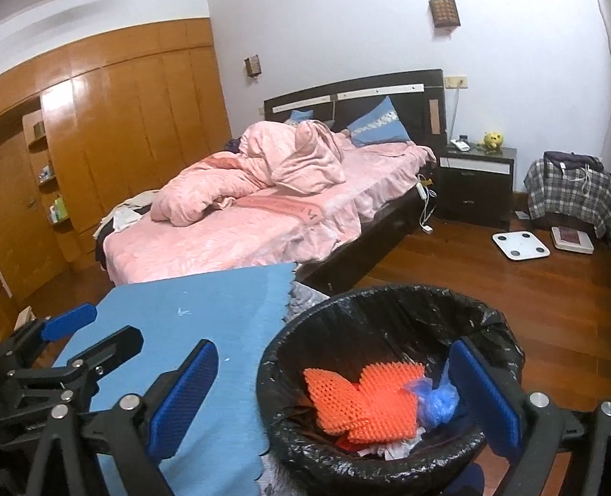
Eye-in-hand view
the wooden wardrobe near (98, 135) / the blue cloth near (202, 313) distance: 310.9 cm.
nearest to cam (the black-lined trash bin near (380, 299)|the pink quilt near (263, 201)): The black-lined trash bin.
3D dist the pink quilt near (263, 201) to the black-lined trash bin near (380, 299): 94.3 cm.
lens-to-crumpled blue plastic bag near (437, 400) distance: 32.9 cm.
nearer of the spot at pixel (109, 254) and the blue cloth near (202, 313): The blue cloth near (202, 313).
